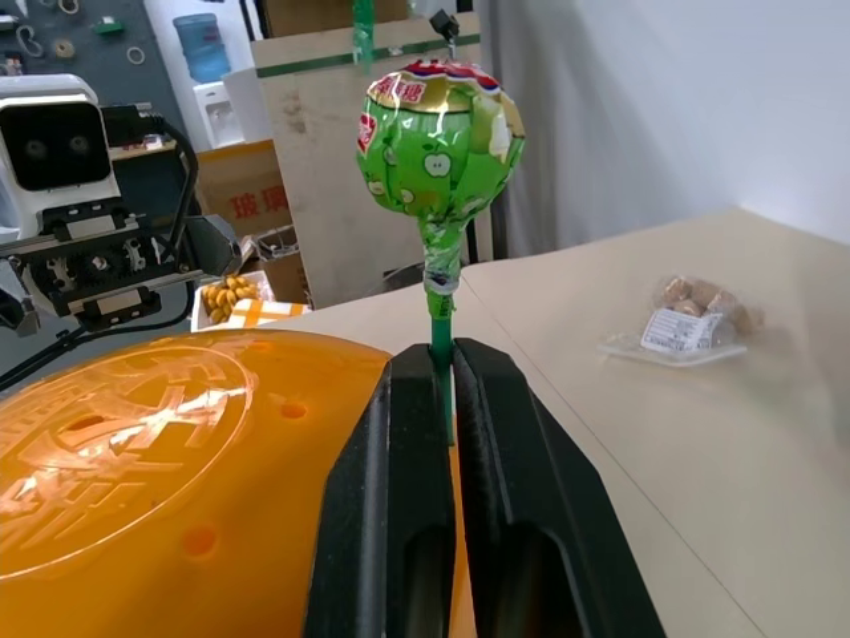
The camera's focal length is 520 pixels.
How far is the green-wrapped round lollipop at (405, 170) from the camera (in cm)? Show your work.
Physical size ≈ 2.7 cm
Edge pixels: (356, 152), (490, 202)
Size in the image = √((490 − 356)² + (202 − 152)²) = 143 px
Depth = focal length × physical size / size in the image = 520 × 2.7 / 143 = 9.8 cm
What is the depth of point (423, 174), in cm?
9.3
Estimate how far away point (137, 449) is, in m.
0.109
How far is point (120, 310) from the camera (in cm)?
23.1
